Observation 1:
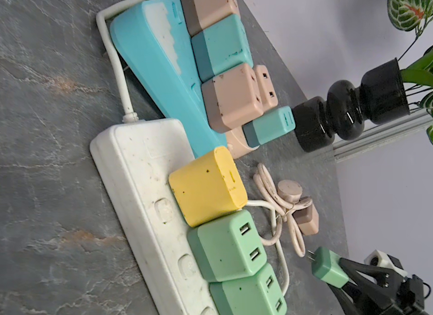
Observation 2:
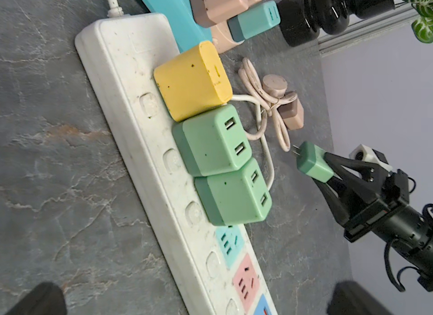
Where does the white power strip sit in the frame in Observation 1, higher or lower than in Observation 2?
lower
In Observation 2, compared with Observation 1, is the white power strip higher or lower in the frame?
higher
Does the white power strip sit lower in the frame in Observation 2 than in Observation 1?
no
